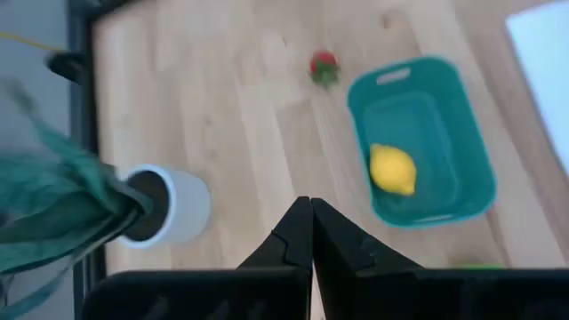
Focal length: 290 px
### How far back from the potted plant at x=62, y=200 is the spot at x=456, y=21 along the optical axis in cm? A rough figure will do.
10

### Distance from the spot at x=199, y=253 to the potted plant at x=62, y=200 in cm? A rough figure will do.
18

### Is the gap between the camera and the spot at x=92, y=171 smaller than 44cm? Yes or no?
yes

